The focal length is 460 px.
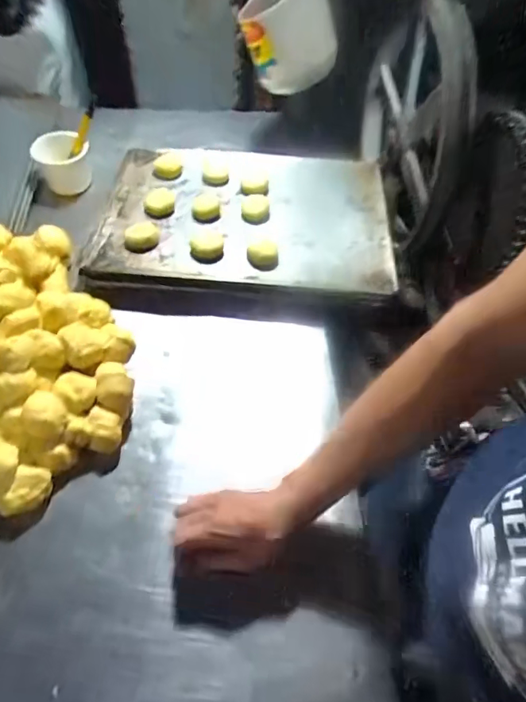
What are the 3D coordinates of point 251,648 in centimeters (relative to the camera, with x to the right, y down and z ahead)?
(-1.1, 29.0, 44.9)

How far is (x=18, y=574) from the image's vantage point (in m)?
0.476

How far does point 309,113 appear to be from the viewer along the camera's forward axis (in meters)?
1.060

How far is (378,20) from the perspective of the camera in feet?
2.390

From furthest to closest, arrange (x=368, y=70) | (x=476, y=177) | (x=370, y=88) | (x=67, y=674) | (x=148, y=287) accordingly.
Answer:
(x=370, y=88) > (x=368, y=70) > (x=476, y=177) > (x=148, y=287) > (x=67, y=674)

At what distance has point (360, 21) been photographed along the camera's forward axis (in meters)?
0.698

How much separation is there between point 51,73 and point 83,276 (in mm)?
652

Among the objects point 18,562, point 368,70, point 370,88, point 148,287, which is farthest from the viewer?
point 370,88

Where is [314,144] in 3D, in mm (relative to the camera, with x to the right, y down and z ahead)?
(136, -548, 1221)

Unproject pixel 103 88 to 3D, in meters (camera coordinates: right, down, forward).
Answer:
(-0.365, -0.600, 1.053)

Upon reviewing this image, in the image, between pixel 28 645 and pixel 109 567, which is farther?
pixel 109 567

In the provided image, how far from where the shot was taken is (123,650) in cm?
44.4

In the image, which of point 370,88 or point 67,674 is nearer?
point 67,674

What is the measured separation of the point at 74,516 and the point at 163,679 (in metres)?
0.196

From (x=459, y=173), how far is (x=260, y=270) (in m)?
0.420

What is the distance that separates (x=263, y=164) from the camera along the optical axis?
2.649ft

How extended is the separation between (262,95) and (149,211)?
47.2 centimetres

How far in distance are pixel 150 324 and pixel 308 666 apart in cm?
45.9

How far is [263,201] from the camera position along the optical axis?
2.639 feet

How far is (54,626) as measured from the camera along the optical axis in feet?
1.482

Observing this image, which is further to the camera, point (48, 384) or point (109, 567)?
point (48, 384)

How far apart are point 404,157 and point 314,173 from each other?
0.771 ft

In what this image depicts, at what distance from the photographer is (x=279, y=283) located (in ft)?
2.221
